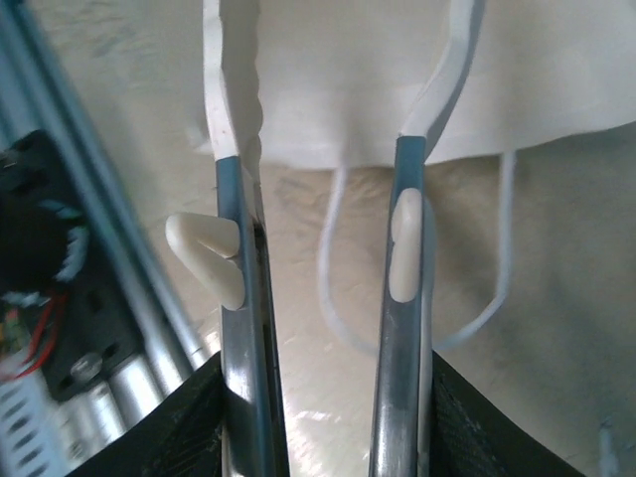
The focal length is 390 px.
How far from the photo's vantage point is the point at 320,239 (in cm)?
24.0

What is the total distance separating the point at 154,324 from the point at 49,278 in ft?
0.238

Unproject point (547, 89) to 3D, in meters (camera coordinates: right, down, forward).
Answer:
(0.137, -0.087, 0.230)

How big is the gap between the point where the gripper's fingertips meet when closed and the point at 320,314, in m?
0.134

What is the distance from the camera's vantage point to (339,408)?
214 millimetres

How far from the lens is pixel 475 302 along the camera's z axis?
0.213 m

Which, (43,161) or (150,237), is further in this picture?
(43,161)

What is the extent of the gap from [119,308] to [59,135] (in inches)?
6.25

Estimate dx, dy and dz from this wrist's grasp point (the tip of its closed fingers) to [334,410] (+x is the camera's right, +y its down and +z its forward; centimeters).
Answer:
(0.7, 6.4, 11.9)

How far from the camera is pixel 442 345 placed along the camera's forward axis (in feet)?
0.682

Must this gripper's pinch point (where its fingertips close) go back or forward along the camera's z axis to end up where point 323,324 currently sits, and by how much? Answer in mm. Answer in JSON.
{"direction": "forward", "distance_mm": 132}

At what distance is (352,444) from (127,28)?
0.352 m

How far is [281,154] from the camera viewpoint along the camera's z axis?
25.7cm

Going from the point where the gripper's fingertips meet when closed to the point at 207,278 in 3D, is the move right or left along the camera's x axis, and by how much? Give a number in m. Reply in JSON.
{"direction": "left", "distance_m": 0.025}

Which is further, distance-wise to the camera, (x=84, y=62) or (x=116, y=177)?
(x=84, y=62)

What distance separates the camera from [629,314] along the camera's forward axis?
19.6 cm

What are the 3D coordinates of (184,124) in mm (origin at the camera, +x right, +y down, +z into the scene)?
(-97, -81, 282)

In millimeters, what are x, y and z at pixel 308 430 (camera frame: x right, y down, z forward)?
(-5, 108, 215)

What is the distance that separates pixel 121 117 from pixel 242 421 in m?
0.288

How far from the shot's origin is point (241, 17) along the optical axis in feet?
0.380

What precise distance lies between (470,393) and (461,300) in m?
0.154

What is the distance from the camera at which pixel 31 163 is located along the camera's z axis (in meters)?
0.294

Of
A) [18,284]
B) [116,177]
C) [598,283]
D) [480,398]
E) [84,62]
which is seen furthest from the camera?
[84,62]

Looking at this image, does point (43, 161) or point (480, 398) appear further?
point (43, 161)

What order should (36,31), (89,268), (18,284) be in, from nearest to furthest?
(18,284), (89,268), (36,31)

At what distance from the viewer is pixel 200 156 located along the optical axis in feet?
0.895

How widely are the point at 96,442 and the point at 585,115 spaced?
352 mm
